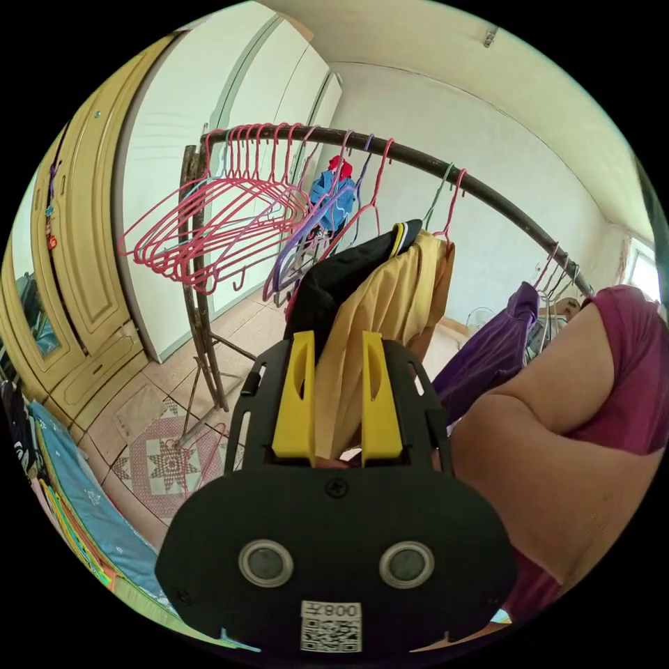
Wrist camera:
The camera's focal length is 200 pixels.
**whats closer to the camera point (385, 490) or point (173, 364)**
point (385, 490)

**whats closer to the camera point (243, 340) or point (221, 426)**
point (221, 426)

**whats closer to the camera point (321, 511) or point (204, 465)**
point (321, 511)

